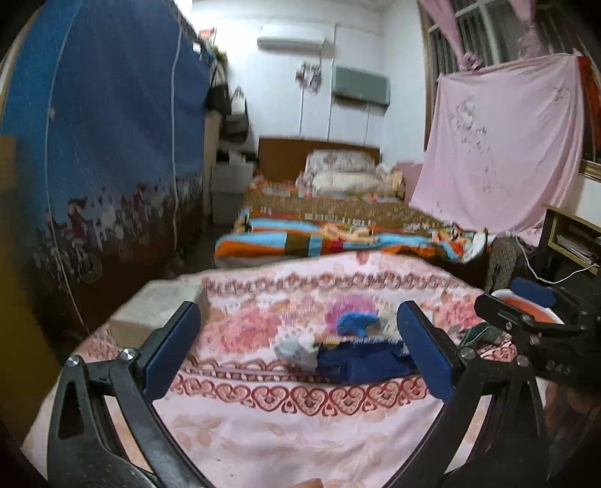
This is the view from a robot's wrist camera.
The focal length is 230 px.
Q: Please report how much more distance separates the camera from the spot at [144, 296] than from the spot at [386, 425]. Round it.
A: Roughly 12 cm farther from the camera.
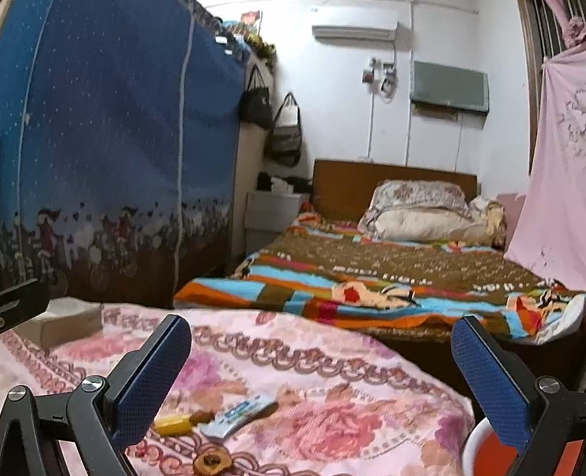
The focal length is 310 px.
Q: Please report how much more distance separates the camera from the spot at [167, 247] than from the spot at [311, 445]. Round it.
A: Roughly 109 cm farther from the camera.
